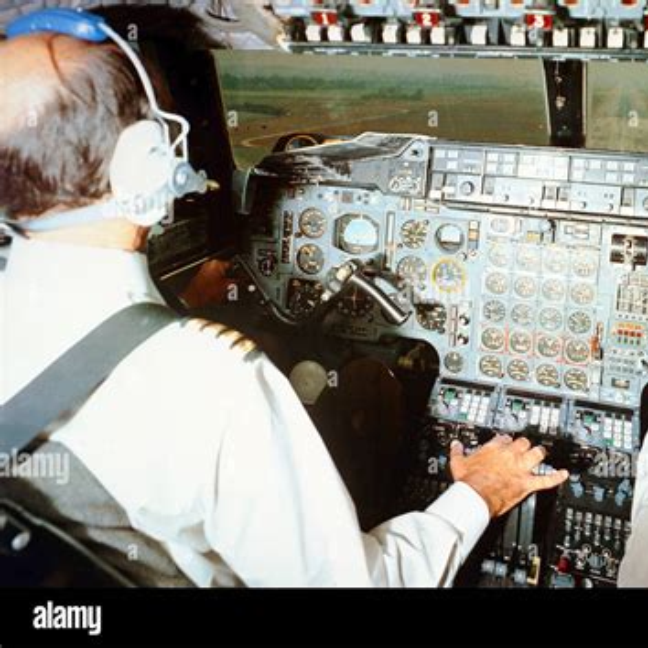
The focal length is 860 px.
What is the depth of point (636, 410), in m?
1.516
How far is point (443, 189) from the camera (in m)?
1.487
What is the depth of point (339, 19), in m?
1.163
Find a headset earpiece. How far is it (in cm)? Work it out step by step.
Pixel: (141, 172)
Endpoints: (141, 224), (145, 119)
Size in the image = √((145 - 141)² + (224 - 119)²) = 105 px
Physical size ≈ 11.1 cm
Distance from the camera = focal length · physical size / size in the image = 860 · 11.1 / 105 = 90.9 cm
